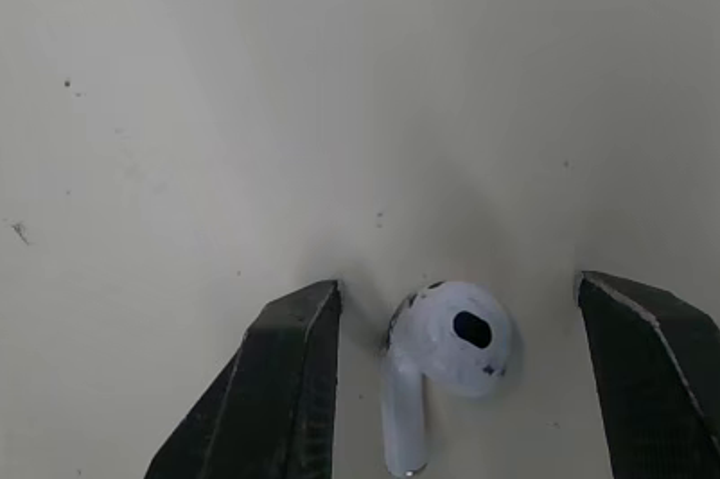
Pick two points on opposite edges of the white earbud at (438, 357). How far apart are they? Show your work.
True span ≈ 2.4 cm
Edges: (383, 416), (494, 299)
Span in pixels = sqrt((494 - 383)^2 + (416 - 299)^2) = 161 px
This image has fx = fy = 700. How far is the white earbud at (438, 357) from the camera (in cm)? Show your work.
Distance from the camera = focal length * true span / span in pixels = 700 * 2.4 / 161 = 10.4 cm
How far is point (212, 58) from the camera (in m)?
0.098
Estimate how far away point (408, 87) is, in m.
0.097
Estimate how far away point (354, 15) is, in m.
0.096
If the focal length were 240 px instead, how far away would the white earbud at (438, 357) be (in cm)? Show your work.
Distance from the camera = focal length * true span / span in pixels = 240 * 2.4 / 161 = 3.6 cm
